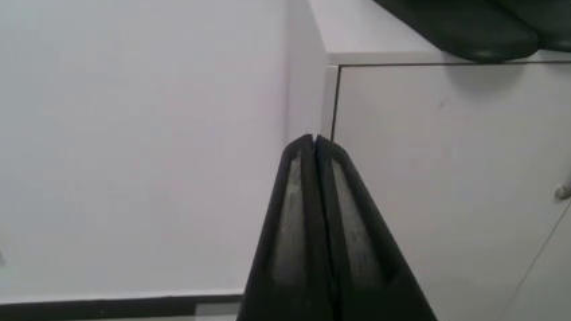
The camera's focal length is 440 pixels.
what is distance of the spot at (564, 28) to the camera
33.6 cm.
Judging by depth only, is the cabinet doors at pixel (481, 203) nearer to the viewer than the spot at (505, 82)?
No
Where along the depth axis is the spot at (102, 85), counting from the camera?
It's roughly 64.9 cm from the lens.
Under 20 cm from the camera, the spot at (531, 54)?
No
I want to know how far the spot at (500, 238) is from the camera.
About 48.5 cm.
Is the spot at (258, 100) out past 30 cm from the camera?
Yes
